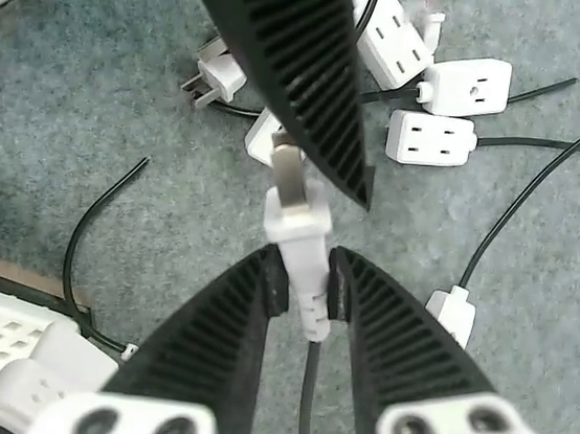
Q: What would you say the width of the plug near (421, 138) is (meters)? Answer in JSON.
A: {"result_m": 0.03}
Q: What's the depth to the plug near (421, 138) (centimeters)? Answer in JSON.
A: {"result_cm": 28}
